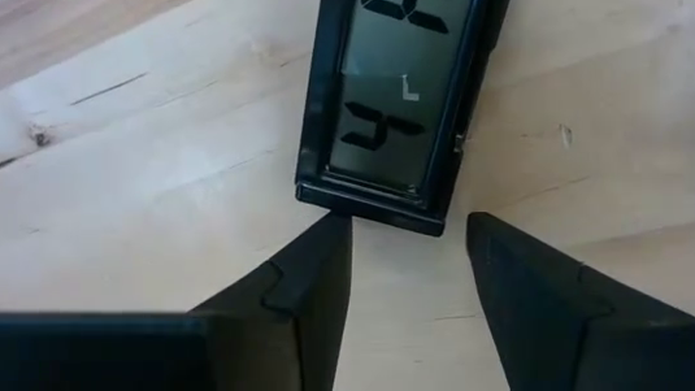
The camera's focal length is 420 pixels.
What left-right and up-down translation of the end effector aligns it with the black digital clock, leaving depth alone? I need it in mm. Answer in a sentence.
Translate 4 mm to the left and 45 mm up.
